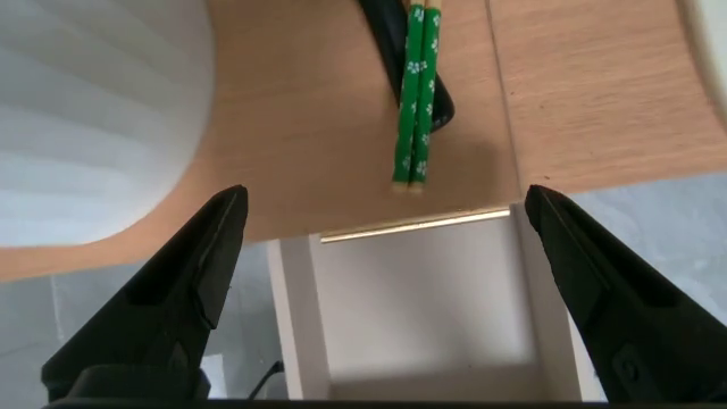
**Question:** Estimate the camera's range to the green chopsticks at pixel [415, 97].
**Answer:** 174 mm

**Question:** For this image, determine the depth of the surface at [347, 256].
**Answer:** 576 mm

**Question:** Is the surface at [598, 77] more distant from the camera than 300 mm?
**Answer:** nope

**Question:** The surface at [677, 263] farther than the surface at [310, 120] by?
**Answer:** 664 mm

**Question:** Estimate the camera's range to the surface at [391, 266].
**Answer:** 569 mm

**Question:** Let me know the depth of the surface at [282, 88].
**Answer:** 195 mm

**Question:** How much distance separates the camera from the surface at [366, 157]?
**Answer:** 188 mm

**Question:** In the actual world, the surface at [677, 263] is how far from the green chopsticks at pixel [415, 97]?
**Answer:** 997 mm

